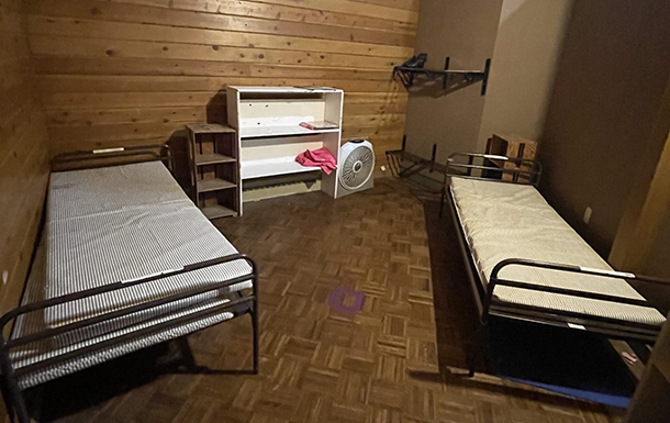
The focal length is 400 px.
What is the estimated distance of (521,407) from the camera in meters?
1.74

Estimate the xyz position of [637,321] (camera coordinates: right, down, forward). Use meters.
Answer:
(1.31, 0.47, 1.72)

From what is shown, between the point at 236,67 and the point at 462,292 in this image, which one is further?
the point at 236,67

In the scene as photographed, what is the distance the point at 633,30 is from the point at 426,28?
210cm

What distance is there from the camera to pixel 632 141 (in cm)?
242

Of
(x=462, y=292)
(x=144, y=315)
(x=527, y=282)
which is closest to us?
(x=144, y=315)

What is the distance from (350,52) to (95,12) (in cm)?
223

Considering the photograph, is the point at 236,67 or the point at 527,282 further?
the point at 236,67

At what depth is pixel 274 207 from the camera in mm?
3762

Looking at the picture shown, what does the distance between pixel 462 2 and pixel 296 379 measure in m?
3.73

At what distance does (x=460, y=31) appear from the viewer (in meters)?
3.90

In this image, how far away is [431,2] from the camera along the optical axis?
13.6 feet

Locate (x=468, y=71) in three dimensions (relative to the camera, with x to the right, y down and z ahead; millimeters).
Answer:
(1271, -1328, 3793)

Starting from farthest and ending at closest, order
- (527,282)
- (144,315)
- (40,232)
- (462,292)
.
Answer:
(462,292) → (40,232) → (527,282) → (144,315)

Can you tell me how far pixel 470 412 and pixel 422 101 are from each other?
3.49 m

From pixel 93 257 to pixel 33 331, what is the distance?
0.43 meters

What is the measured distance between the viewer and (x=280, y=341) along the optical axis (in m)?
2.05

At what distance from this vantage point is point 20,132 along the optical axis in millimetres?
2057

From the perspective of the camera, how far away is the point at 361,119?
173 inches

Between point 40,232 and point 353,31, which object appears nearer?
point 40,232

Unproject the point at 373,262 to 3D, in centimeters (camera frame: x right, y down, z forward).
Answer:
(28, 37, 289)

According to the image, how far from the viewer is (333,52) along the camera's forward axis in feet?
12.9

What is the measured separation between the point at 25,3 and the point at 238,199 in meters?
1.91
